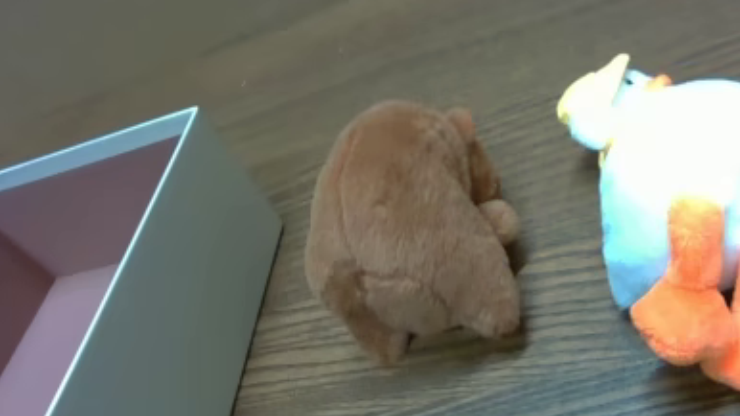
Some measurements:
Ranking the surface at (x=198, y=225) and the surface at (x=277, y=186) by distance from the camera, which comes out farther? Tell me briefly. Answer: I'd go with the surface at (x=277, y=186).
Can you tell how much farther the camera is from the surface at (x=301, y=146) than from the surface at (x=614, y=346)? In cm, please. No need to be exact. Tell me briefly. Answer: Roughly 21 centimetres.
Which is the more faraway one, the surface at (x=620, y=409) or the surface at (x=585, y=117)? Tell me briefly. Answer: The surface at (x=585, y=117) is the more distant one.
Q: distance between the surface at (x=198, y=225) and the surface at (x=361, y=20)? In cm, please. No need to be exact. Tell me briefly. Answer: Approximately 31 centimetres.
